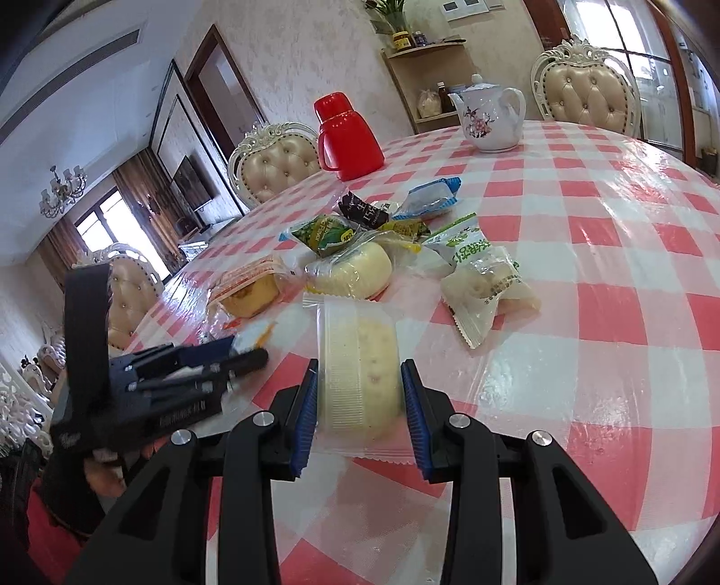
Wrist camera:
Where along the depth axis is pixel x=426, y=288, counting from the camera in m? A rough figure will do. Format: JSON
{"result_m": 0.24}

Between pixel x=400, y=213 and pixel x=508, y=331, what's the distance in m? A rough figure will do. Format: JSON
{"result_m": 0.21}

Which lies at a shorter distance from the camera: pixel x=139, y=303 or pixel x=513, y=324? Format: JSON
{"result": "pixel x=513, y=324"}

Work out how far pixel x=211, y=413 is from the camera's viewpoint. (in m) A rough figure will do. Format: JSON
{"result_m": 0.14}

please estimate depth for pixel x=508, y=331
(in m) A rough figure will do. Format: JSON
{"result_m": 0.17}

